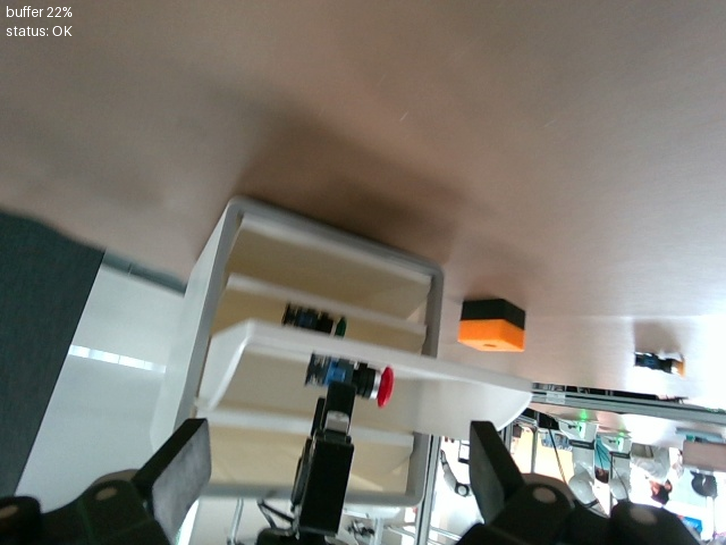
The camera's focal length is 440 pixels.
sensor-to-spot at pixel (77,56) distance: 30.6cm
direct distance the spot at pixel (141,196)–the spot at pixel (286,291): 22.1cm
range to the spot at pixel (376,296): 57.3cm
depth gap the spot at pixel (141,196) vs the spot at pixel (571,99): 25.9cm
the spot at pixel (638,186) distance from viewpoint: 33.6cm
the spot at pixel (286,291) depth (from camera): 47.4cm
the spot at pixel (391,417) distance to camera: 52.3cm
